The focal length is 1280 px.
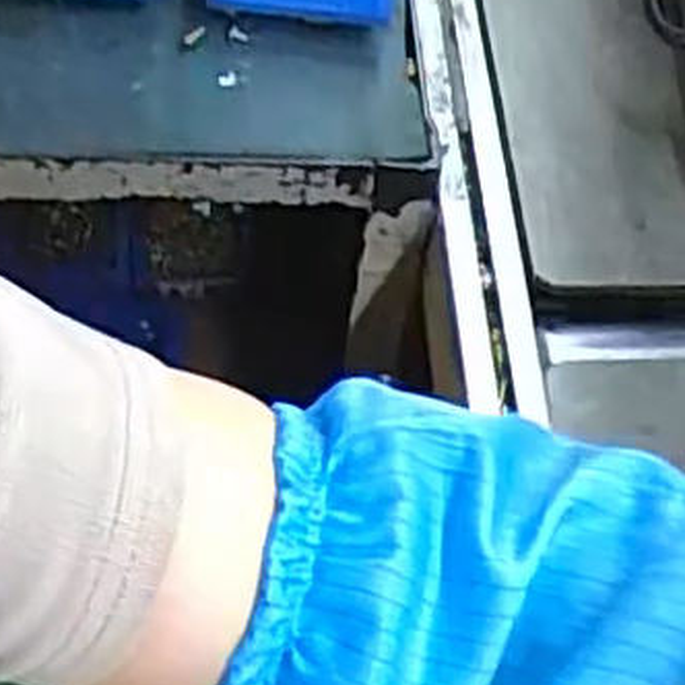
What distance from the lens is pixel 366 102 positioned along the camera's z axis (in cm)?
70.9

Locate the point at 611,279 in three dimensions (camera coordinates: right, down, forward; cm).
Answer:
(14.4, -3.4, 68.7)

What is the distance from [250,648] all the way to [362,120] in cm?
48.3

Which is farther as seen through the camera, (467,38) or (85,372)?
(467,38)

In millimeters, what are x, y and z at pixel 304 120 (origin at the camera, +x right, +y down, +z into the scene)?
(-21, -122, 695)

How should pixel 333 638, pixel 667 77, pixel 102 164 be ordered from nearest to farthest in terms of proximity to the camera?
pixel 333 638, pixel 102 164, pixel 667 77

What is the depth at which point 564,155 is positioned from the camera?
752mm

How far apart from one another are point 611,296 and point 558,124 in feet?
0.403

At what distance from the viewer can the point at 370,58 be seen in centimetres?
72.0

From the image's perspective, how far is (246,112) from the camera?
700 mm

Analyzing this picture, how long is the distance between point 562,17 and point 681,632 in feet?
2.056

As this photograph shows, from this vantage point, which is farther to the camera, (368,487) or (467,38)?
(467,38)

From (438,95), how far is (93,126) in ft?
0.666

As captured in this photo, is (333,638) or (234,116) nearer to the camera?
(333,638)

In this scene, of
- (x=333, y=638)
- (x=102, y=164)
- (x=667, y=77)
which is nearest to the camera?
(x=333, y=638)

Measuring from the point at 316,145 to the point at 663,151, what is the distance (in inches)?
8.27

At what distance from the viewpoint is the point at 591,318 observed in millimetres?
703

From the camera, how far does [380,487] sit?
26.8cm

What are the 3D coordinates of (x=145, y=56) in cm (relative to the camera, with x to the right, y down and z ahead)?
(-11.0, -16.0, 70.7)

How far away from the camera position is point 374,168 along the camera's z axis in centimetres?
69.1

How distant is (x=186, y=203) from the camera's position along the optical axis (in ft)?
2.278

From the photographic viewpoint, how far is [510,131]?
75.8 cm

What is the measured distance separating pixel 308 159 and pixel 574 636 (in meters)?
0.451
